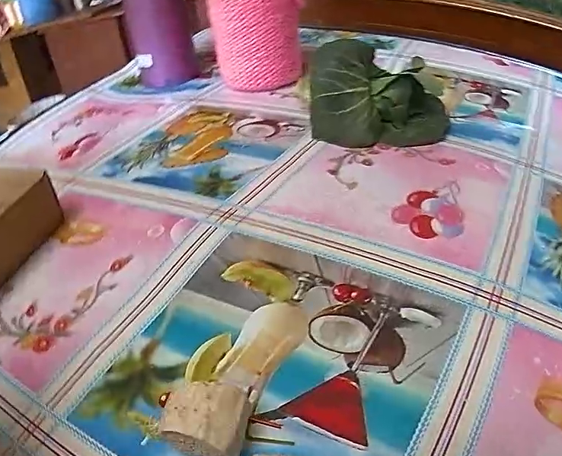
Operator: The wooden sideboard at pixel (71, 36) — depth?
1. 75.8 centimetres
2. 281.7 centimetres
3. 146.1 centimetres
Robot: 3.
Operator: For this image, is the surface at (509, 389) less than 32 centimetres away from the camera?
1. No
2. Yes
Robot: 2.
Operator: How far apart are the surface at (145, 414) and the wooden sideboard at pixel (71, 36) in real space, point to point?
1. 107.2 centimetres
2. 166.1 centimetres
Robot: 2.
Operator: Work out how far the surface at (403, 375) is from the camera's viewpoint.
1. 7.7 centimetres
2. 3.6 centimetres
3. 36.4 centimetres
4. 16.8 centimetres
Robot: 4.
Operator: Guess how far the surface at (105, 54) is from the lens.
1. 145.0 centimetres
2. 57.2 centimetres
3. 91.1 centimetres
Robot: 1.
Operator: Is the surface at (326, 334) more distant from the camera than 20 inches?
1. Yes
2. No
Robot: 2.
